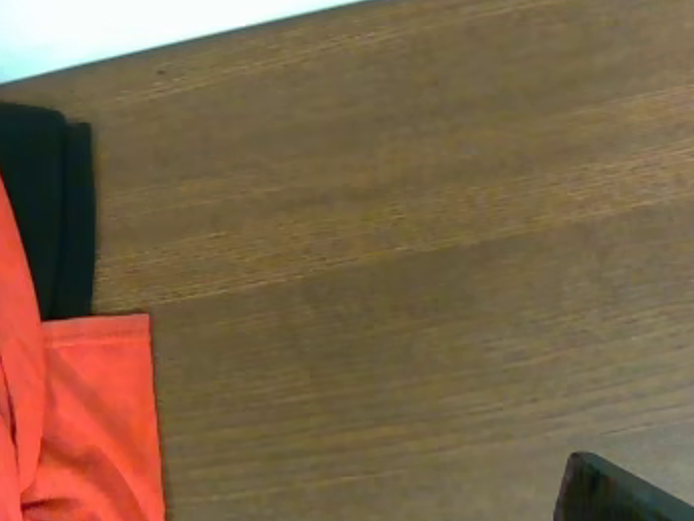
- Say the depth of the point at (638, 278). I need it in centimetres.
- 35.3cm
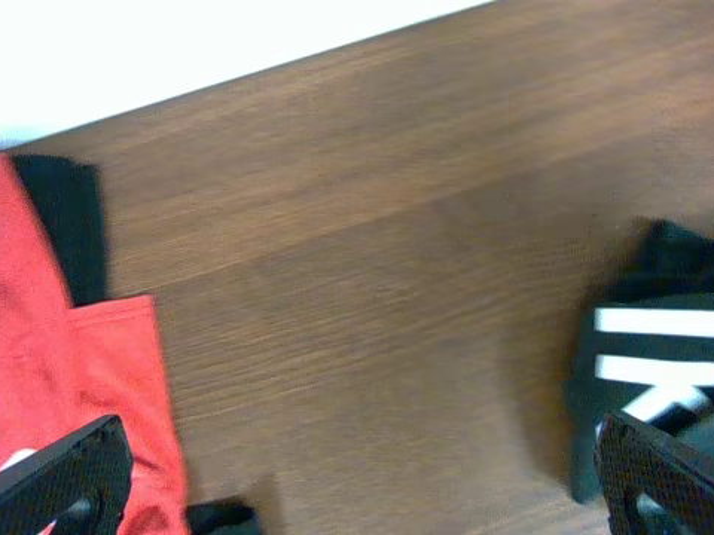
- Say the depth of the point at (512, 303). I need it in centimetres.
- 35.6cm
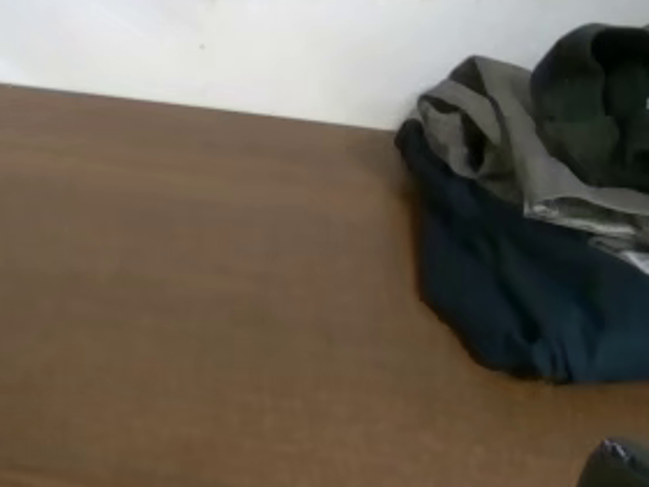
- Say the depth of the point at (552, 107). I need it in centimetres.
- 44.6cm
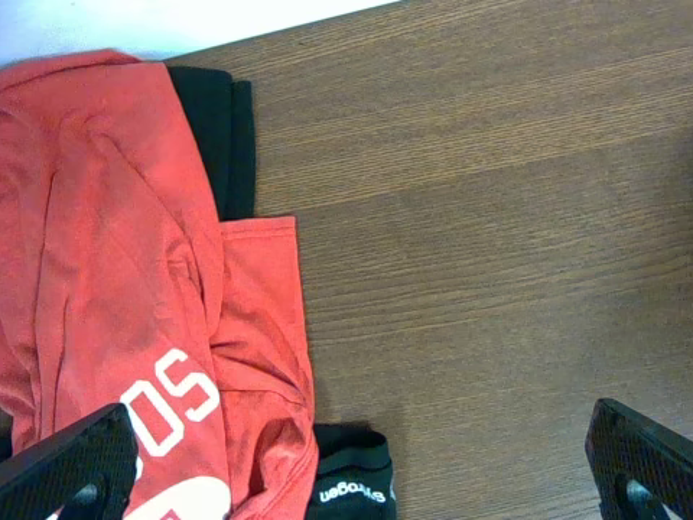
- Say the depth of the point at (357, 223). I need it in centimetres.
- 35.4cm
